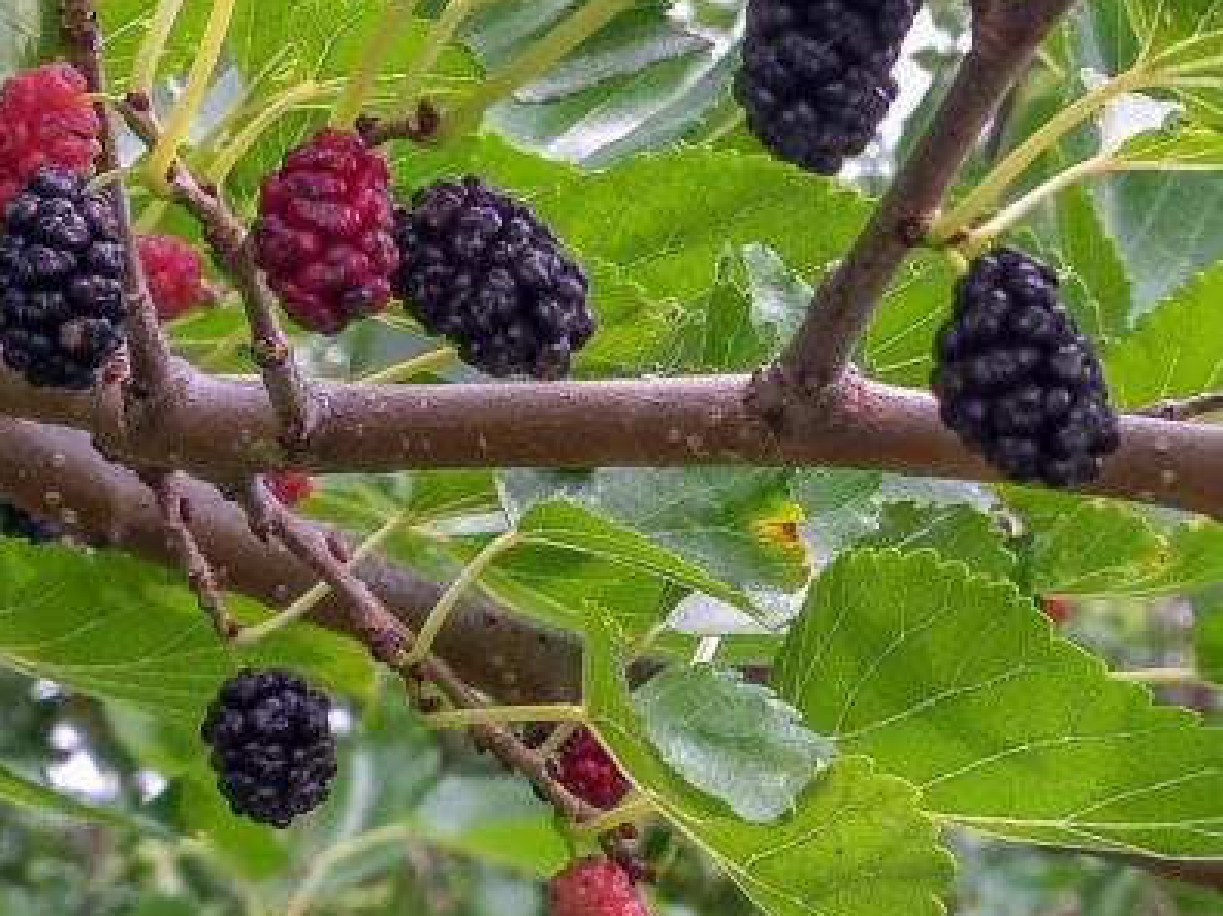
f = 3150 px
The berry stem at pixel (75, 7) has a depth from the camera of 34.9 centimeters.
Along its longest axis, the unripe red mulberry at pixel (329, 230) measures 2.1 centimeters.
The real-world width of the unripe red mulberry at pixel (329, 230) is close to 1.4 centimeters.
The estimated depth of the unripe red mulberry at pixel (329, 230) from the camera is 32.4 centimeters.
